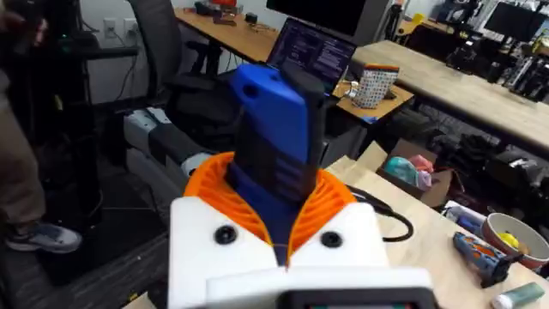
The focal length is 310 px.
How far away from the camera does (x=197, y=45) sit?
1.926 metres

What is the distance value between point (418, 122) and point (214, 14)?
1.798m

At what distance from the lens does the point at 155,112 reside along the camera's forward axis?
1.683ft

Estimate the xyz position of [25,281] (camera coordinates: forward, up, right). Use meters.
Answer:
(1.254, -0.526, -1.012)

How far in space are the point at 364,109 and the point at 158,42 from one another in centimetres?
105.0

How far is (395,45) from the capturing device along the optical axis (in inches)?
102.33

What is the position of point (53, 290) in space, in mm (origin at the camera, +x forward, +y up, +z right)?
(1251, -563, -897)

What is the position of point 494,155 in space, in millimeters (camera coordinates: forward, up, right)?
(2250, -44, 1551)

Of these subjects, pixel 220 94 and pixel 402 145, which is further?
pixel 220 94

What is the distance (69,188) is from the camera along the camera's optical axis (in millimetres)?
1619

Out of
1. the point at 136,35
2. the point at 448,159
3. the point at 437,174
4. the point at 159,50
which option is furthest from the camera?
the point at 448,159

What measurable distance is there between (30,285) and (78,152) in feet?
1.846

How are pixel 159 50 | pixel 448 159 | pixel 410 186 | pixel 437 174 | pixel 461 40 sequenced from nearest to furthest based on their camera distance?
pixel 410 186
pixel 437 174
pixel 159 50
pixel 448 159
pixel 461 40

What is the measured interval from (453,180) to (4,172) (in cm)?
161.4

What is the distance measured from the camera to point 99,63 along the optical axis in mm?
1923

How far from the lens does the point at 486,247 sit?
0.679 meters

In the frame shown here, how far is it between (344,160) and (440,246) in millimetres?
319

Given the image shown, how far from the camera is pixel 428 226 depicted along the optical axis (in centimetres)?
73.7

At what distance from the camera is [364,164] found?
107.9cm

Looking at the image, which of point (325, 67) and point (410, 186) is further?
point (325, 67)

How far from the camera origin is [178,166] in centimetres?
44.1

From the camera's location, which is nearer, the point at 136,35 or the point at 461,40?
the point at 136,35

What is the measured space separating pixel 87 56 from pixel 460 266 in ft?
3.961
